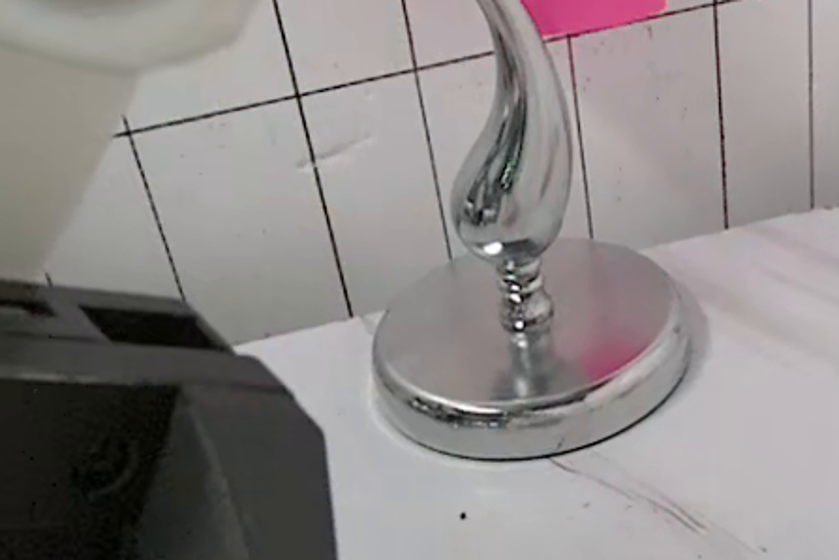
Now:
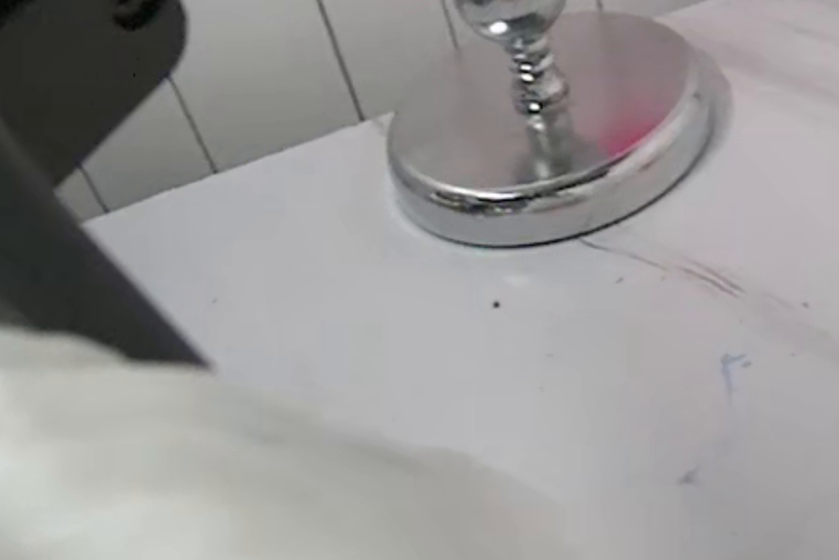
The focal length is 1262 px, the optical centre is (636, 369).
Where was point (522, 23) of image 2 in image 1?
[516, 246]
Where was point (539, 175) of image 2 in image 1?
[518, 393]
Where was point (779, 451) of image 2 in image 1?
out of view
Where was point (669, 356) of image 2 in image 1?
out of view
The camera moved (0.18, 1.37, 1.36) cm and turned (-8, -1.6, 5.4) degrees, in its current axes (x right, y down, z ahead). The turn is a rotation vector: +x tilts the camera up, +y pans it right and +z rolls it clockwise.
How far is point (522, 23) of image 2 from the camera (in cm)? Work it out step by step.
In image 1: (516, 246)
Lens distortion: small, but non-square pixels can throw off triangulation
Estimated depth ~ 54.8 cm
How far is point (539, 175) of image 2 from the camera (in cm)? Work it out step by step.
In image 1: (518, 393)
Lens distortion: small, but non-square pixels can throw off triangulation
Estimated depth ~ 54.1 cm
